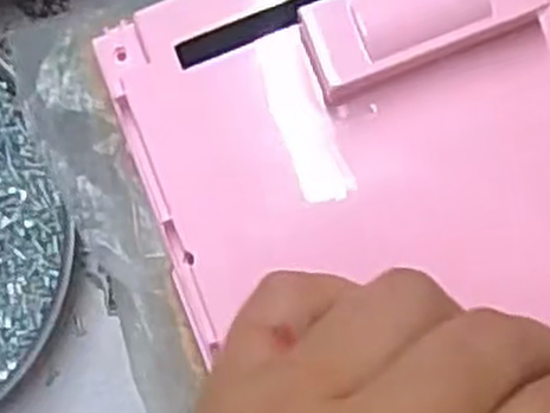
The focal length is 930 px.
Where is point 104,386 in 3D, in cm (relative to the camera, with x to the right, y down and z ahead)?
(-5.6, 5.9, 29.7)

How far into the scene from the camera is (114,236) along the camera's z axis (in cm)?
26.8

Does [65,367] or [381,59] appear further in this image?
[65,367]

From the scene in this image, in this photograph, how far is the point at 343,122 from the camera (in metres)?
0.244

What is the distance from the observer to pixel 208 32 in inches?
9.78

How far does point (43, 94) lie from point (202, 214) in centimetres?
6.2

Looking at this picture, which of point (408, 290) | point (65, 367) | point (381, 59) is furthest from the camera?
point (65, 367)

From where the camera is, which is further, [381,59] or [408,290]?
[381,59]

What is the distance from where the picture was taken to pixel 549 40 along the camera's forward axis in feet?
0.799

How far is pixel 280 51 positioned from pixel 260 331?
0.082 m

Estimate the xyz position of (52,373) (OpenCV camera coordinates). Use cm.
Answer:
(-7.3, 5.4, 29.6)

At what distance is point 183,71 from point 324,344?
9.1 cm

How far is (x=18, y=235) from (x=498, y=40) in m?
0.154

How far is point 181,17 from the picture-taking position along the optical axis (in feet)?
0.816

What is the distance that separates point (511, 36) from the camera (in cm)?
24.4

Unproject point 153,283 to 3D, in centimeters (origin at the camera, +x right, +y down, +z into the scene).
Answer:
(-3.5, 2.2, 26.3)

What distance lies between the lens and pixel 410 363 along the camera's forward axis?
18.3 centimetres

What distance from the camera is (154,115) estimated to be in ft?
0.806

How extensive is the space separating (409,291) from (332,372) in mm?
26

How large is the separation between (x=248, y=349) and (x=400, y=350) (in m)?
0.033

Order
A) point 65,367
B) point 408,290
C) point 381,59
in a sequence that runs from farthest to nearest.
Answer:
point 65,367 > point 381,59 > point 408,290

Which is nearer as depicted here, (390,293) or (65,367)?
(390,293)

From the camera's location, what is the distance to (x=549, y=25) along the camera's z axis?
24.3cm
